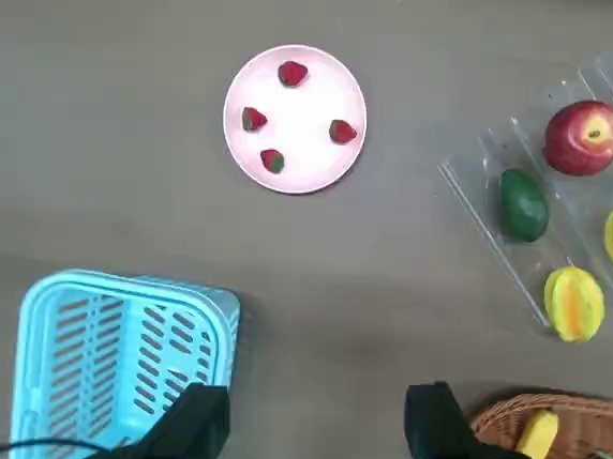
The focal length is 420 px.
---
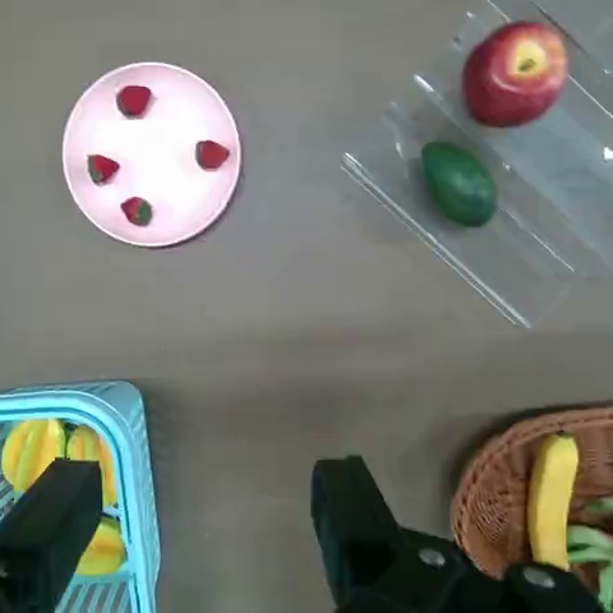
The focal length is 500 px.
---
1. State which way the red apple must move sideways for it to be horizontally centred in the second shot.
left
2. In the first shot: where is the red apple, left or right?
right
